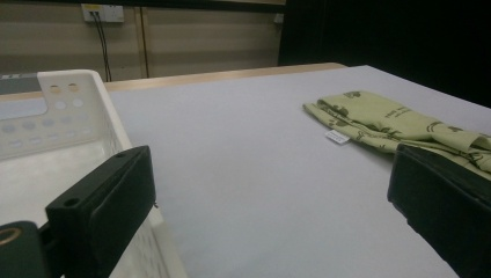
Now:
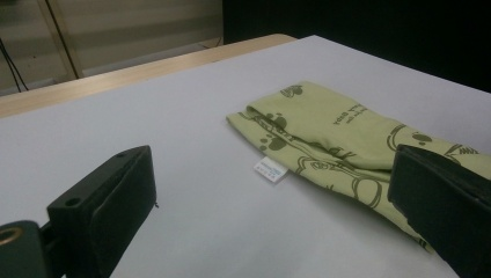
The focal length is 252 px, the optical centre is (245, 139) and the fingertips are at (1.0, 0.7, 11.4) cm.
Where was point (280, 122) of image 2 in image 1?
[344, 111]
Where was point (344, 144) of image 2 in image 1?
[393, 127]
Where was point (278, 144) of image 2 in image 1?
[342, 124]
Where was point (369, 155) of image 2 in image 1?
[412, 134]
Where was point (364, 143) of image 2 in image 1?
[408, 128]
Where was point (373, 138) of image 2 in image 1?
[416, 126]
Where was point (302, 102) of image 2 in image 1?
[360, 101]
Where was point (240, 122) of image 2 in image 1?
[313, 108]
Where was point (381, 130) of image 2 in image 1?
[422, 122]
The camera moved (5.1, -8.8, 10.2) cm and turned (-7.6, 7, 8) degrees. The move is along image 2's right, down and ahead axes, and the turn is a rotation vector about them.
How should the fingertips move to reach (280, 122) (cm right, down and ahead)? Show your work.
Match in image 1: (344, 111)
Lens distortion: small
With the camera's turn undone = (344, 111) rotated by (7.6, -7, -8) degrees = (305, 67)
Shift in y = 67 − 122 = -55 px
Pixels from centre = 67 − 139 = -72 px
Depth = (focal length × move down − pixels from centre × move ahead) / shift = (252 × (-8.8) − (-72) × 10.2) / (-55) = (-2217.6 − (-734.4)) / (-55) = -1483.2 / (-55) = 27.0 cm
Right of the camera = (x − centre x) × depth / focal length = (280 − 245) × 27.0 / 252 = 3.8 cm
Down from the camera = (y − centre y) × depth / focal length = (122 − 139) × 27.0 / 252 = -1.8 cm
Offset = (right, down, depth) − fingertips = (3.8, -1.8, 27.0) − (1.0, 0.7, 11.4) = (2.8, -2.5, 15.6) cm
Between the fingers? no
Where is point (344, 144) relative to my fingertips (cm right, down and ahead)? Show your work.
Match in image 1: (393, 127)
Lens distortion: small
With the camera's turn undone = (393, 127) rotated by (7.6, -7, -8) degrees = (351, 77)
Shift in y = 77 − 144 = -67 px
Pixels from centre = 77 − 139 = -62 px
Depth = (focal length × move down − pixels from centre × move ahead) / shift = (252 × (-8.8) − (-62) × 10.2) / (-67) = (-2217.6 − (-632.4)) / (-67) = -1585.2 / (-67) = 23.7 cm
Right of the camera = (x − centre x) × depth / focal length = (344 − 245) × 23.7 / 252 = 9.3 cm
Down from the camera = (y − centre y) × depth / focal length = (144 − 139) × 23.7 / 252 = 0.5 cm
Offset = (right, down, depth) − fingertips = (9.3, 0.5, 23.7) − (1.0, 0.7, 11.4) = (8.3, -0.2, 12.3) cm
Between the fingers? no
